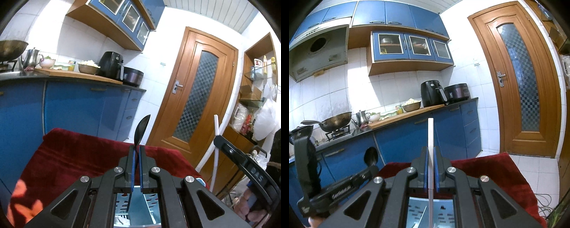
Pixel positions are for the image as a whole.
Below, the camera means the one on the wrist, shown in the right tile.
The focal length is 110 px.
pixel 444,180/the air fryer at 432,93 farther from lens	air fryer at 432,93
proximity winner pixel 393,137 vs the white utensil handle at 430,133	white utensil handle at 430,133
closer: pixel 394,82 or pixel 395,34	pixel 395,34
